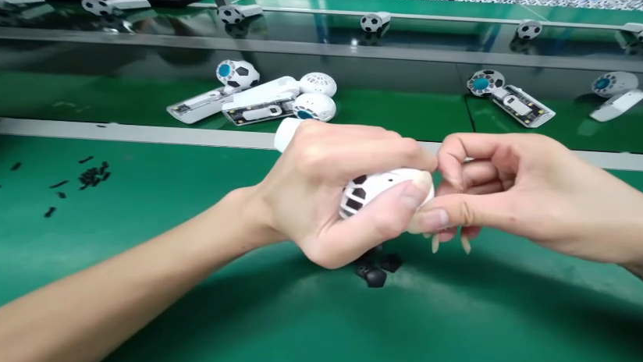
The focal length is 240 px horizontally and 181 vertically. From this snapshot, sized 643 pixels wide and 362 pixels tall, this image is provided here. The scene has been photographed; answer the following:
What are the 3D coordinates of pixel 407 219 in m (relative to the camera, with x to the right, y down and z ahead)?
(0.036, 0.022, 0.104)

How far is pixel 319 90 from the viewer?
0.387 meters

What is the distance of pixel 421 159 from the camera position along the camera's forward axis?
11.5cm

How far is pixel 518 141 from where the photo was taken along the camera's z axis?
0.108 metres

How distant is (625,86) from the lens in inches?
11.87

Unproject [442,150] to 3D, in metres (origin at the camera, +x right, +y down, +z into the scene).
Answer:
(0.072, -0.022, 0.133)

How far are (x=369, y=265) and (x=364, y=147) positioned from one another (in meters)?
0.190

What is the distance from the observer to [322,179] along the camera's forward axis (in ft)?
0.361

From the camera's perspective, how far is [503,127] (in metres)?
0.383

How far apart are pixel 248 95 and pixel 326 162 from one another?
35.9 centimetres

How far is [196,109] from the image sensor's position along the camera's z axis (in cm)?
41.0

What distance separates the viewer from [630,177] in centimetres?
24.3

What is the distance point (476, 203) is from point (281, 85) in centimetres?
38.0

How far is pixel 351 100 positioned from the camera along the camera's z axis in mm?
467

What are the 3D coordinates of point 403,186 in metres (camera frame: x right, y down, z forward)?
(0.035, 0.004, 0.103)
